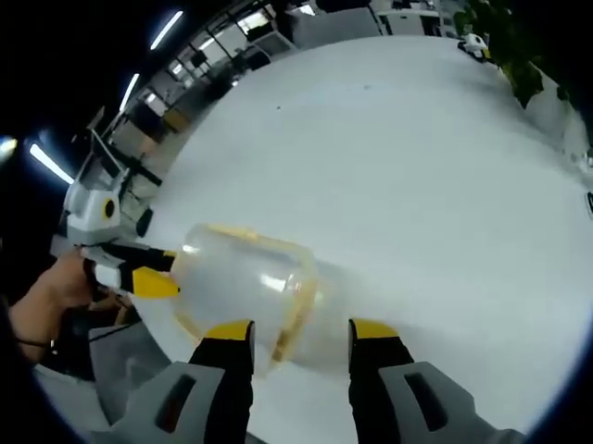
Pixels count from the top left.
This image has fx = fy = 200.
Q: What's the additional depth of the point at (162, 133) compared with the point at (174, 224) (m)? Tell me briefly.
A: About 3.608 metres.
Q: Is it more than 0.7 metres from the camera to the point at (285, 167)?
A: no
Q: Less than 1.1 metres between the lens and the point at (170, 203)?
A: yes
Q: distance from camera to the point at (362, 145) (m)? Answer in a sentence.
A: That's 0.247 metres.
